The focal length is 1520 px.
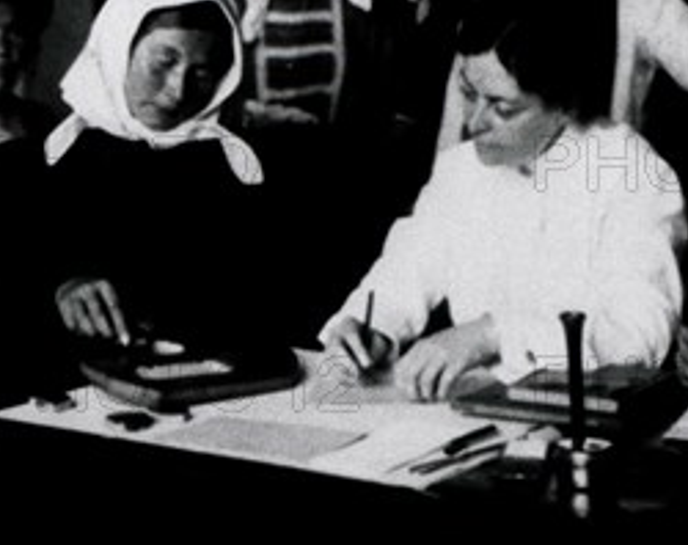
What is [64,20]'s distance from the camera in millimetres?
4717

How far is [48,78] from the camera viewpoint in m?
4.76

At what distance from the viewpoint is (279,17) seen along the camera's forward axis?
3.93 meters

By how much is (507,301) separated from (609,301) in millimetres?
282

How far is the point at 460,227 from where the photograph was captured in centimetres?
319

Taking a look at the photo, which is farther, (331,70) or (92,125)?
(331,70)

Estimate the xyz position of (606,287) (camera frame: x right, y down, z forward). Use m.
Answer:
(0.50, 0.03, 2.92)

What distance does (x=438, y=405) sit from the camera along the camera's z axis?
7.96 feet

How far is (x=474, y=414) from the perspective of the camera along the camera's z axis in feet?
7.54

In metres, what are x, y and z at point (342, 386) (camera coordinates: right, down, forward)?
(0.00, 0.19, 2.56)

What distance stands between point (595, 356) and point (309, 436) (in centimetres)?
77

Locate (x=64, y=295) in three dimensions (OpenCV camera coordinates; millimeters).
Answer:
(-545, 45, 2950)

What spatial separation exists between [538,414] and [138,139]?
54.8 inches

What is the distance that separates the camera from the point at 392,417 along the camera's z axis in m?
2.34

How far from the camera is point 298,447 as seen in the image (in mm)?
2133

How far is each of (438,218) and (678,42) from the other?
3.56ft

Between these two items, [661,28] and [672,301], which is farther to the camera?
[661,28]

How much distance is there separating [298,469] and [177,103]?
137cm

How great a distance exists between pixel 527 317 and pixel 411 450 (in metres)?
0.66

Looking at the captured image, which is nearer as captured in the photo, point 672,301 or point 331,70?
point 672,301

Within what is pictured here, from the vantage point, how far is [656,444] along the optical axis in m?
2.14
